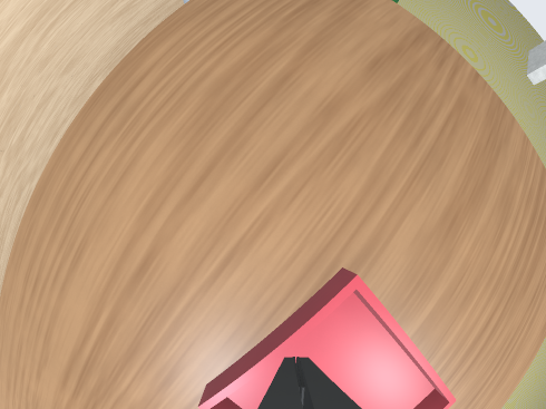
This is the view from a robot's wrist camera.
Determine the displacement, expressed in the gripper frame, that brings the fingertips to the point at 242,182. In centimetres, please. left 2.9 cm / up 9.2 cm / forward 3.3 cm
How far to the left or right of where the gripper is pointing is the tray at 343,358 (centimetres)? right 3.4 cm
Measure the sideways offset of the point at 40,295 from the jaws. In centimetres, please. left 19.9 cm
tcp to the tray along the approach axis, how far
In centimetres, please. about 3.3 cm
